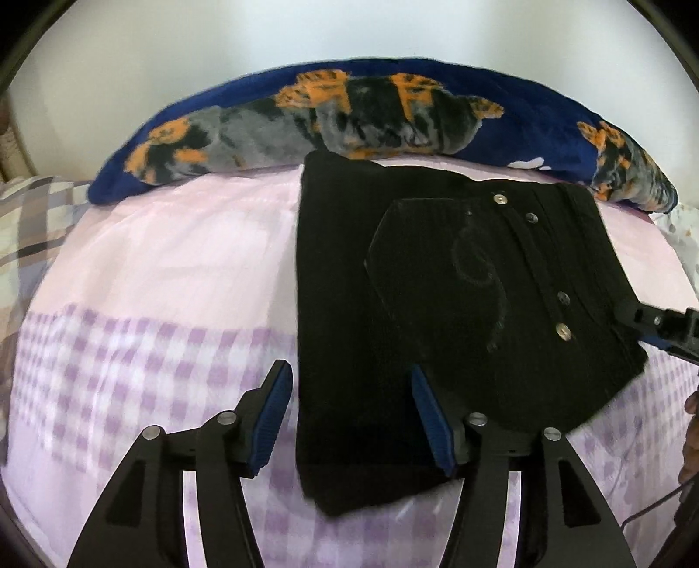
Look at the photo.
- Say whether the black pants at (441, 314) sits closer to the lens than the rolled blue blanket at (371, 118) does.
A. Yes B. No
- A.
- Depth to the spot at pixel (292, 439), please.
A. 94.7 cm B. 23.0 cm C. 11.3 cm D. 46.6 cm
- C.
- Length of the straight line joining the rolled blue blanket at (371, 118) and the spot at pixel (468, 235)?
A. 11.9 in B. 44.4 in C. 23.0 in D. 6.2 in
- D.
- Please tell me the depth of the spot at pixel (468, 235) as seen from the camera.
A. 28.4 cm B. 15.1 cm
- B.
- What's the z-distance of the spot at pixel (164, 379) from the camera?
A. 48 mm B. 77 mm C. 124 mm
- C.
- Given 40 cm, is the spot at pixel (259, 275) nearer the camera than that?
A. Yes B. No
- A.
